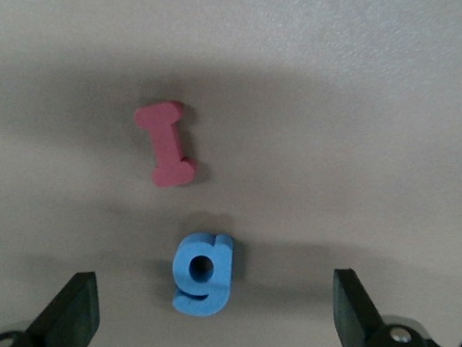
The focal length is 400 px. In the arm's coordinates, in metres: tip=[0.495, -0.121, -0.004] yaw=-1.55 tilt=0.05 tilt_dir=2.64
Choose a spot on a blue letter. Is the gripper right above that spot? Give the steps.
Blue letter: at (202, 259)
Where the gripper would land: (216, 277)
Gap right in the picture ≈ -0.007 m
Gap up in the picture ≈ 0.005 m
Picture right, in the arm's axes = (cos(yaw), sin(yaw)) = (cos(-1.55), sin(-1.55)) = (0.021, -1.000)
Picture up, in the arm's axes = (-sin(yaw), cos(yaw)) = (1.000, 0.021)
Move = gap right · picture right + gap up · picture up = -0.007 · (0.021, -1.000) + 0.005 · (1.000, 0.021) = (0.005, 0.007) m
New position = tip + move = (0.495, -0.121) + (0.005, 0.007) = (0.500, -0.114) m
Distance to move = √(0.005² + 0.007²) = 0.009 m
Lined up (within 0.02 m)? 0.009 < 0.02, so yes
